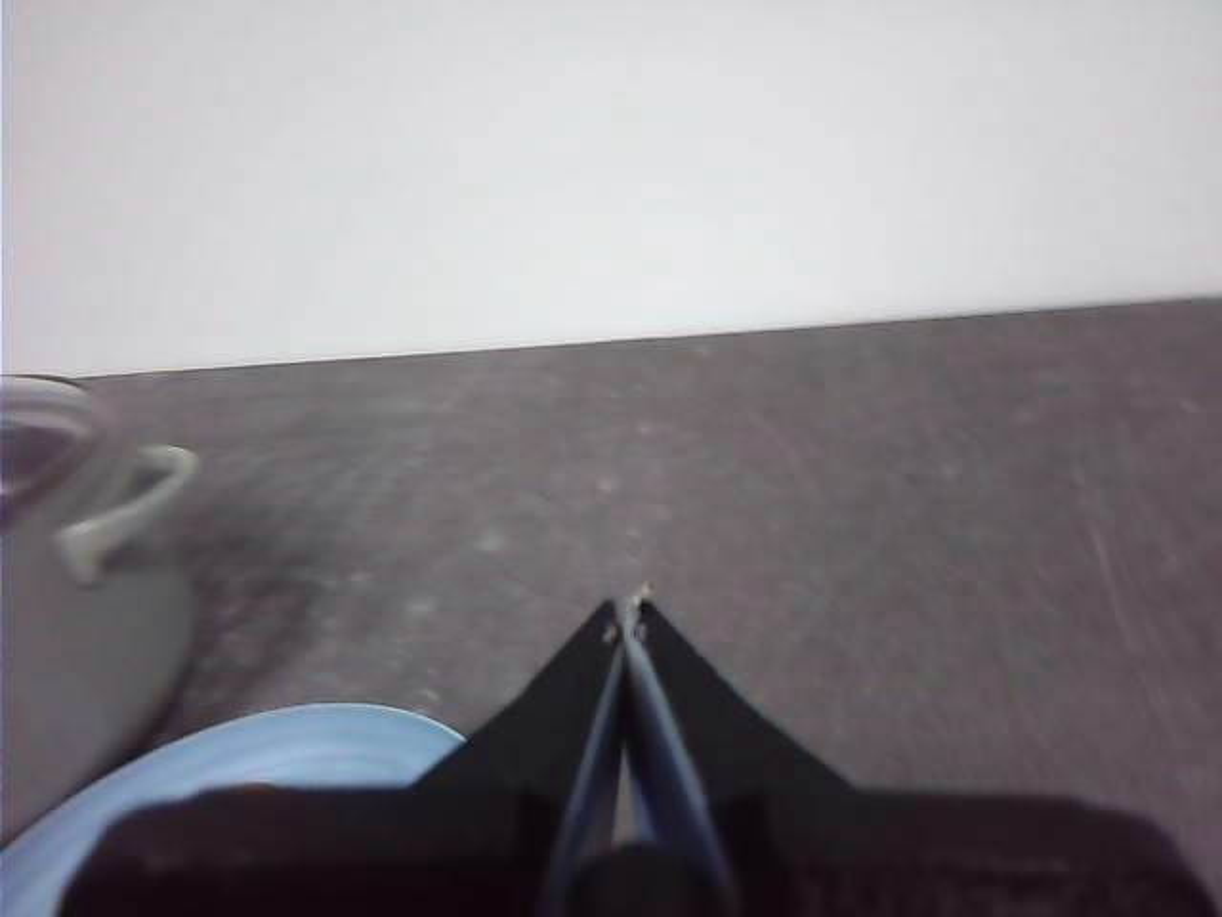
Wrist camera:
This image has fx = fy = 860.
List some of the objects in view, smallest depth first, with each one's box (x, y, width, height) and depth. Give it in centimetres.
1. gray pot: [0, 378, 199, 463]; 33.7 cm
2. light blue plate: [0, 703, 462, 214]; 35.6 cm

